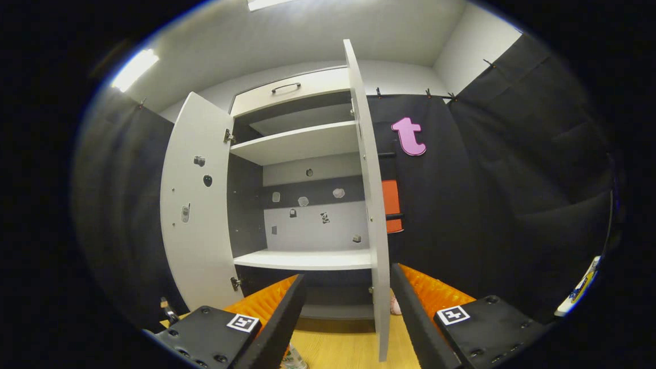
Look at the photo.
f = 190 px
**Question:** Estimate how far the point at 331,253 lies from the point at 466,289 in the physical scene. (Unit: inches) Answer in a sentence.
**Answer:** The point at 466,289 and the point at 331,253 are 35.6 inches apart.

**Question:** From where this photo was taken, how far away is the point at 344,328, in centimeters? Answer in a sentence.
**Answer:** Looking through the camera, the point at 344,328 is about 51.6 centimeters away.

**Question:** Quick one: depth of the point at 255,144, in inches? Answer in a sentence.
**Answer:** From the viewpoint of this photo, the point at 255,144 is 24.1 inches away.

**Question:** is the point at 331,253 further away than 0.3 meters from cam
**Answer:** yes

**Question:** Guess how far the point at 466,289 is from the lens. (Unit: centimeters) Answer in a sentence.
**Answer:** Relative to the camera, the point at 466,289 sits at a depth of 68.7 centimeters.

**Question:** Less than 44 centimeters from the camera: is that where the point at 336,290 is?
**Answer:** no

